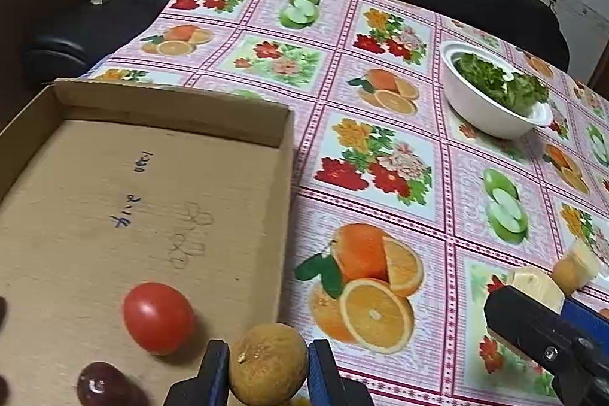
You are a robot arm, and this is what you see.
Hey, how wide's the cherry tomato near column 157, row 312 in mm? A rough figure will do. Tell me briefly.
Answer:
Somewhere near 34 millimeters.
How far is the dull yellow round fruit near column 270, row 358 from me, looking through this camera in mm? A rough figure will do. Tell me briefly.
Answer:
It's roughly 110 millimeters from the lens.
